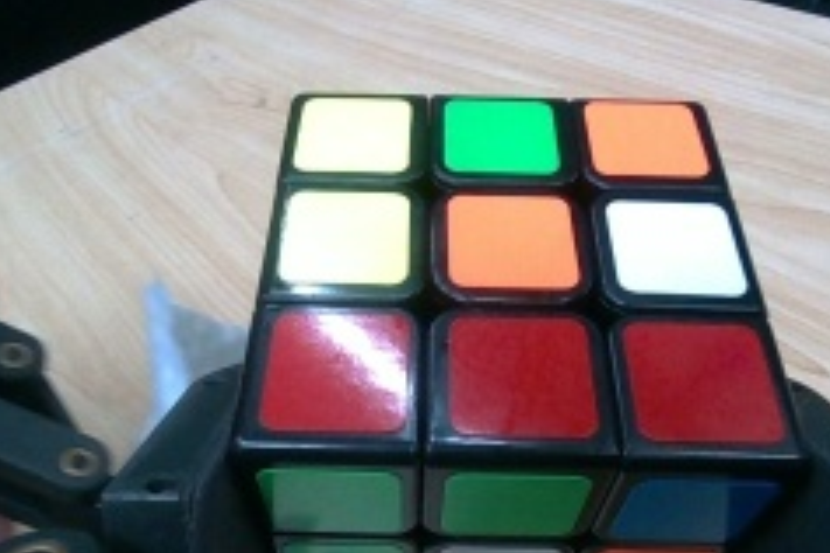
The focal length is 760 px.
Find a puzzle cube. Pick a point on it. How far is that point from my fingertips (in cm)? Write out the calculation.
Where the fingertips would meet: at (475, 428), depth ≈ 11.2 cm
Puzzle cube: at (516, 446), depth ≈ 6.6 cm
Forward = object depth − fingertip depth = 6.6 − 11.2 = -4.6 cm
Right of the fingertips ≈ 0.0 cm
Down from the fingertips ≈ -0.1 cm
Straight-line distance = √(forward² + right² + down²) = √((-4.6)² + 0.0² + (-0.1)²) = 4.6 cm
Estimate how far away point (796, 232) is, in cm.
24.7
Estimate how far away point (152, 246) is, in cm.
29.0
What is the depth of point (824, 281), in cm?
23.0
